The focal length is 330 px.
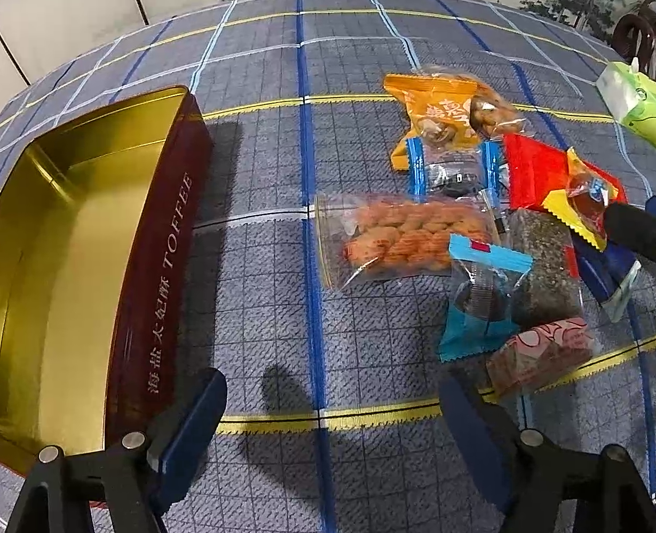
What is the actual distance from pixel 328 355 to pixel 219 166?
14.3cm

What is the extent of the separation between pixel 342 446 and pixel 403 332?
60mm

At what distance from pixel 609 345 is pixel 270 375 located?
19.6 cm

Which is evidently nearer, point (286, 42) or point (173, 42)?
point (286, 42)

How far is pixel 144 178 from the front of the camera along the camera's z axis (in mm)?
205

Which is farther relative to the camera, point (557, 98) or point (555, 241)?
point (557, 98)

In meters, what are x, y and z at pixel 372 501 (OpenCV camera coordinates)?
(0.019, 0.102, 0.116)

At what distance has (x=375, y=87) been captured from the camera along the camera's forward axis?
23.7 centimetres

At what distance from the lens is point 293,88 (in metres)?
0.24

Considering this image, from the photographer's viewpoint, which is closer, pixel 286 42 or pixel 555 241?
pixel 555 241

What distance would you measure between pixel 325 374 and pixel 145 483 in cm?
9.8

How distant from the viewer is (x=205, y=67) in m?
0.27

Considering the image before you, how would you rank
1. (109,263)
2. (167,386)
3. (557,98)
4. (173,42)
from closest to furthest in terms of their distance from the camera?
(167,386) < (109,263) < (557,98) < (173,42)

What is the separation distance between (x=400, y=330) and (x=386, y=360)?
0.02 m

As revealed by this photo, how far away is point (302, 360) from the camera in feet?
0.48

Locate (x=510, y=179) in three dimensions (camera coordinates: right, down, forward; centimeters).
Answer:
(10.7, -5.3, 16.8)

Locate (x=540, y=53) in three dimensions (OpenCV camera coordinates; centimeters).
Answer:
(27.2, -28.2, 29.2)

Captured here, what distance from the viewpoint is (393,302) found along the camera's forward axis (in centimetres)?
15.8

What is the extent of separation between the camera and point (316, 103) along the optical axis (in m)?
0.23

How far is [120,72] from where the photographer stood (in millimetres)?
301

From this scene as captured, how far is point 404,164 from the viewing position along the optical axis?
187 mm

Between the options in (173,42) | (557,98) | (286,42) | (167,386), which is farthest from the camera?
(173,42)

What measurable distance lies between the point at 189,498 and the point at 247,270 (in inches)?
4.77
